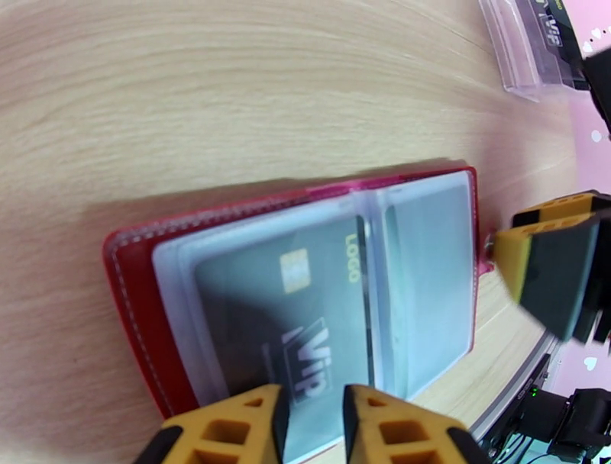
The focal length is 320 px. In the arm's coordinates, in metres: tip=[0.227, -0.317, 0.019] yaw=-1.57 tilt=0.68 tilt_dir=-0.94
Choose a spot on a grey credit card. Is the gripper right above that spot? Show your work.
Grey credit card: at (305, 305)
Spot straight below the gripper: (306, 389)
Error right in the picture ≈ -0.001 m
Error up in the picture ≈ 0.030 m
Picture right, in the arm's axes = (cos(yaw), sin(yaw)) = (cos(-1.57), sin(-1.57)) = (0.001, -1.000)
Picture up, in the arm's axes = (-sin(yaw), cos(yaw)) = (1.000, 0.001)
Move = error right × picture right + error up × picture up = -0.001 × (0.001, -1.000) + 0.030 × (1.000, 0.001) = (0.030, 0.001) m
New position = tip + move = (0.227, -0.317) + (0.030, 0.001) = (0.257, -0.316) m
Distance to move = √(0.030² + 0.001²) = 0.030 m
Lined up (within 0.02 m)? 0.030 ≥ 0.02, so no
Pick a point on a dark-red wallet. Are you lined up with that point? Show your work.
Dark-red wallet: at (134, 305)
Spot straight below the gripper: (306, 389)
Error right in the picture ≈ -0.048 m
Error up in the picture ≈ 0.034 m
Picture right, in the arm's axes = (cos(yaw), sin(yaw)) = (cos(-1.57), sin(-1.57)) = (0.001, -1.000)
Picture up, in the arm's axes = (-sin(yaw), cos(yaw)) = (1.000, 0.001)
Move = error right × picture right + error up × picture up = -0.048 × (0.001, -1.000) + 0.034 × (1.000, 0.001) = (0.034, 0.048) m
New position = tip + move = (0.227, -0.317) + (0.034, 0.048) = (0.261, -0.269) m
Distance to move = √(0.034² + 0.048²) = 0.059 m
Lined up (within 0.02 m)? 0.059 ≥ 0.02, so no
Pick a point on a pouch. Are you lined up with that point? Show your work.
Pouch: at (535, 46)
Spot straight below the gripper: (306, 389)
Error right in the picture ≈ 0.192 m
Error up in the picture ≈ 0.190 m
Picture right, in the arm's axes = (cos(yaw), sin(yaw)) = (cos(-1.57), sin(-1.57)) = (0.001, -1.000)
Picture up, in the arm's axes = (-sin(yaw), cos(yaw)) = (1.000, 0.001)
Move = error right × picture right + error up × picture up = 0.192 × (0.001, -1.000) + 0.190 × (1.000, 0.001) = (0.190, -0.192) m
New position = tip + move = (0.227, -0.317) + (0.190, -0.192) = (0.417, -0.509) m
Distance to move = √(0.190² + (-0.192)²) = 0.270 m
Lined up (within 0.02 m)? 0.270 ≥ 0.02, so no
